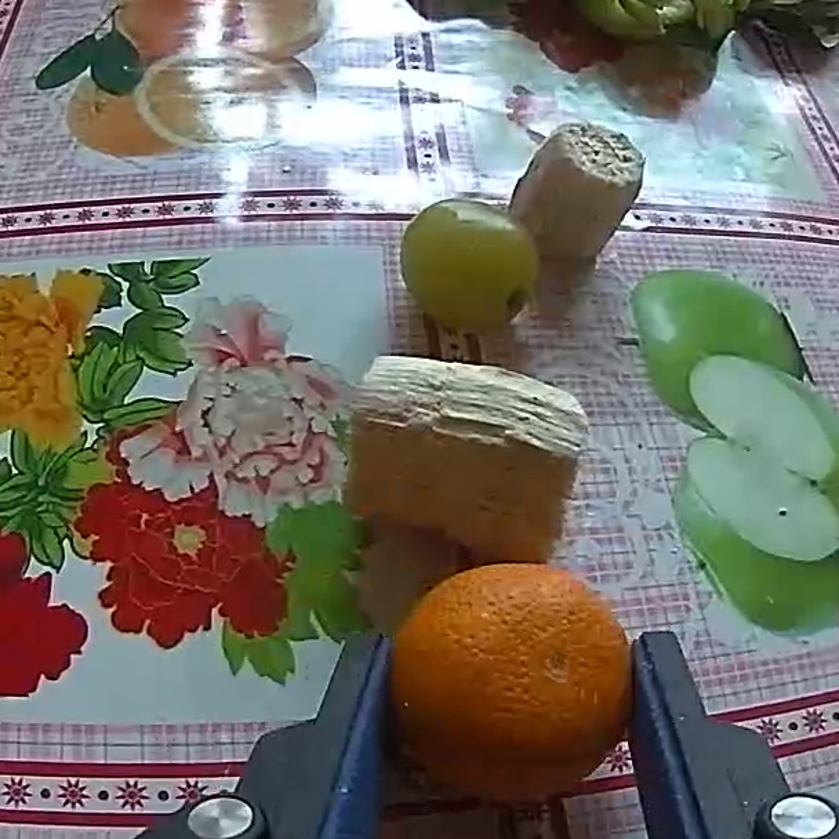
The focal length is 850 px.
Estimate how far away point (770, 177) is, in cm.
22.0
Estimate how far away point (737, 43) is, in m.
0.252
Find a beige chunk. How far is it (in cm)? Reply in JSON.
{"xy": [469, 457], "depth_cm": 12.8}
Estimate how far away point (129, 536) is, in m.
0.133
